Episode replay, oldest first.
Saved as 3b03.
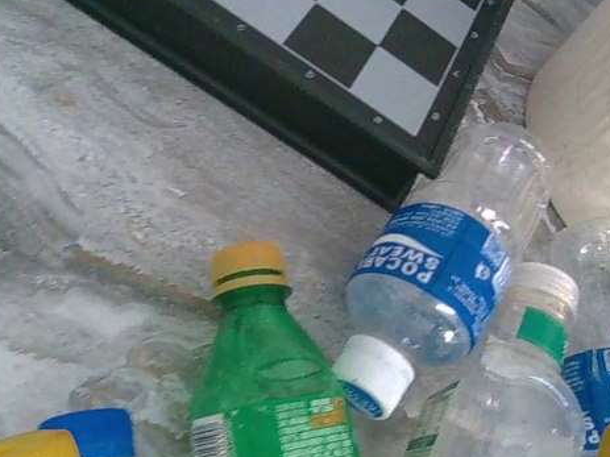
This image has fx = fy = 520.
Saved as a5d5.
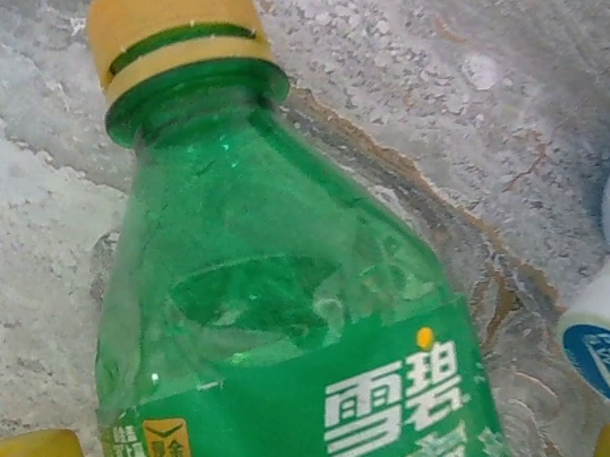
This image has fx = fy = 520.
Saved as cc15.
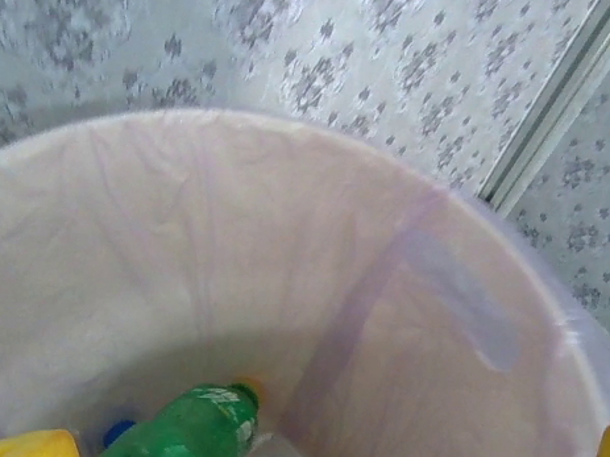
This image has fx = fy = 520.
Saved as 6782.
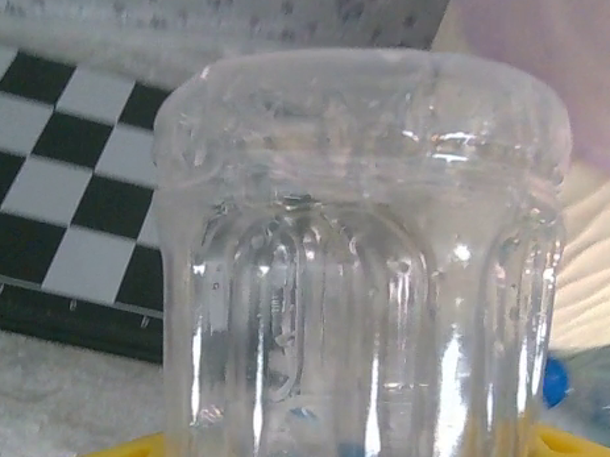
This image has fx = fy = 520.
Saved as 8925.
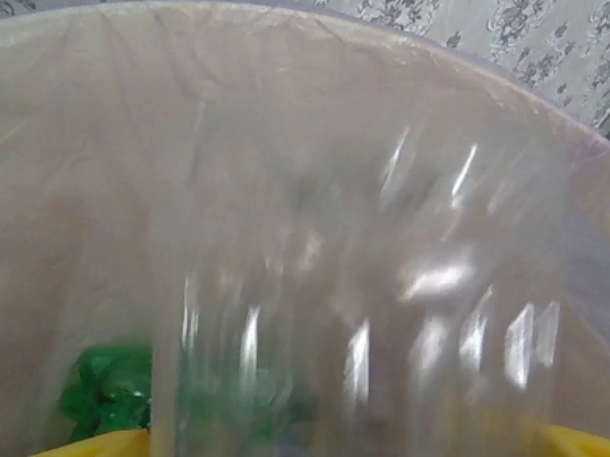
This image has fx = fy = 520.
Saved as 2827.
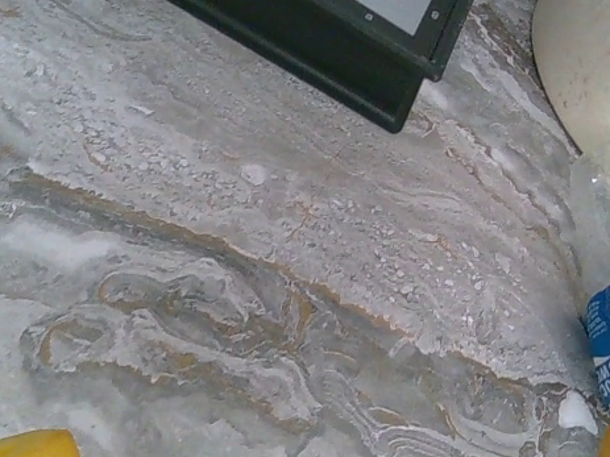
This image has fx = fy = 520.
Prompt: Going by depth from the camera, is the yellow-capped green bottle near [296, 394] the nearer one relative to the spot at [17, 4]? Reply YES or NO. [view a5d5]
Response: YES.

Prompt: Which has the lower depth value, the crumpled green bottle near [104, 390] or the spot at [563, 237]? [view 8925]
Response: The spot at [563, 237].

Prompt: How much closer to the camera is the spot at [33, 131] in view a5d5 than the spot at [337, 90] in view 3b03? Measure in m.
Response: 0.144 meters.

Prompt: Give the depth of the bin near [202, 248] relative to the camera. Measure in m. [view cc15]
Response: 0.305 meters.

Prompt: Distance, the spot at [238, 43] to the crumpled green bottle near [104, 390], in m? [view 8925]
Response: 0.172 meters.

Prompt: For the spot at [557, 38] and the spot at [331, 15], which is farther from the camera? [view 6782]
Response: The spot at [331, 15].

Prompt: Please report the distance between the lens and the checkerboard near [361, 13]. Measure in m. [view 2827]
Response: 0.227 meters.

